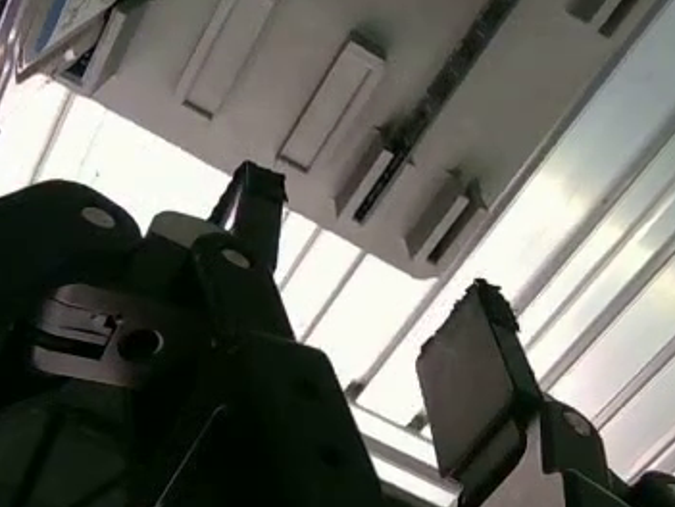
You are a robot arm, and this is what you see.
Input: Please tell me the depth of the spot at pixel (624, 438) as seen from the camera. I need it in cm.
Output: 39.2 centimetres
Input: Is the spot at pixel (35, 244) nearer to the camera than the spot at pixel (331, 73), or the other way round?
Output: The spot at pixel (35, 244)
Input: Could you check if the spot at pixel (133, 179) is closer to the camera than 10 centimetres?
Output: No
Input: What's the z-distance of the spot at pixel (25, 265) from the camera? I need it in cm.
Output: 8.7 centimetres
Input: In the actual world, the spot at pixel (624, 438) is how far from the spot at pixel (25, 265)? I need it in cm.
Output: 36.9 centimetres
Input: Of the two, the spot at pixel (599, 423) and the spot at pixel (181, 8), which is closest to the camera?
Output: The spot at pixel (181, 8)
